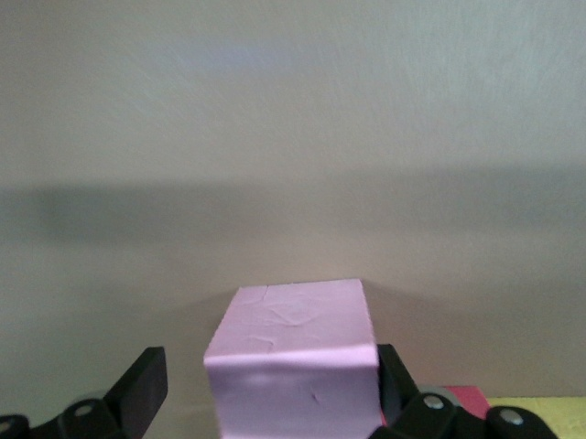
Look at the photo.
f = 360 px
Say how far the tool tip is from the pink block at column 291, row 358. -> 3.5 cm
